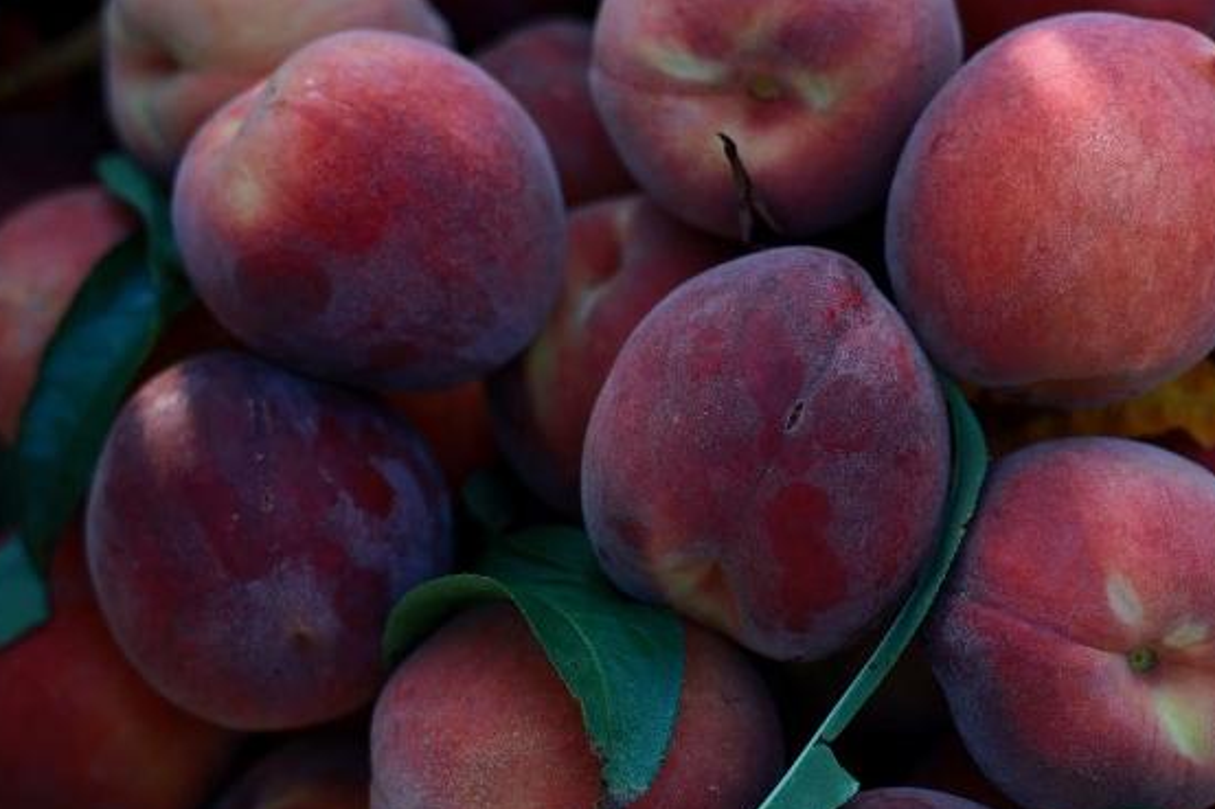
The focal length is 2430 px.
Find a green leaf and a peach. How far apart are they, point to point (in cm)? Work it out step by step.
Green leaf: at (821, 761), depth ≈ 44.2 cm
Peach: at (770, 452), depth ≈ 43.5 cm
Difference in the image plane ≈ 5.7 cm
Depth difference = 44.2 - 43.5 = 0.7 cm
Straight-line distance = √(difference in the image plane² + depth difference²) = √(5.7² + 0.7²) = 5.7 cm
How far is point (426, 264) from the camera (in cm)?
48.4
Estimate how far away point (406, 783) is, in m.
0.460
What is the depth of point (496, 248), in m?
0.491
